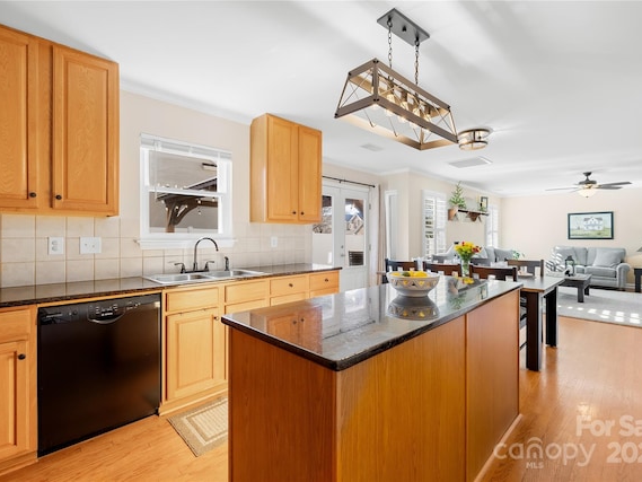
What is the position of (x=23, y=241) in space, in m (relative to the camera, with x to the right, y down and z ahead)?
(-1.93, 0.00, 2.22)

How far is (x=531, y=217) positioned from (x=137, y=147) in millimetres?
9619

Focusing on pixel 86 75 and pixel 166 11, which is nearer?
pixel 166 11

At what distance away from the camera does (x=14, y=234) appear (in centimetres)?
220

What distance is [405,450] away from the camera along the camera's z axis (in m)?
1.16

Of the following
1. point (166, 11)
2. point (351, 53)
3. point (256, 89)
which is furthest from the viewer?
point (256, 89)

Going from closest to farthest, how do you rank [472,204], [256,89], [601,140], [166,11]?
1. [166,11]
2. [256,89]
3. [601,140]
4. [472,204]

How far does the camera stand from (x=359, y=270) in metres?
5.52

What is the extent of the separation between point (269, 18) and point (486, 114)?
233cm

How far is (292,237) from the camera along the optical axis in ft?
12.6

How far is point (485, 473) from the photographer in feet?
5.65

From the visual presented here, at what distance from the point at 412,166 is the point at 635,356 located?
3670 mm

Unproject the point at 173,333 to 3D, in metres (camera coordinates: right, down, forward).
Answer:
(-1.03, 0.65, 2.36)

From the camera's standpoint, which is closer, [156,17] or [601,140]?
[156,17]

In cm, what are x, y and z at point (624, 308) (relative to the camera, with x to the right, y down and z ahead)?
(494, 110, 522)

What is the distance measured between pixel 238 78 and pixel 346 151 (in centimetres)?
226

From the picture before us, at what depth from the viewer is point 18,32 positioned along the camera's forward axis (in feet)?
6.51

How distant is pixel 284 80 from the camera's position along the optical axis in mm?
2567

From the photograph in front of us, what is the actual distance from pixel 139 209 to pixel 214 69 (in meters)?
1.26

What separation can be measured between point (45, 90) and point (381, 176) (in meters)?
4.81

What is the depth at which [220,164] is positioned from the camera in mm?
3340

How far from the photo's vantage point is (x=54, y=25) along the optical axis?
77.9 inches

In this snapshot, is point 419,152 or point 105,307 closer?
point 105,307
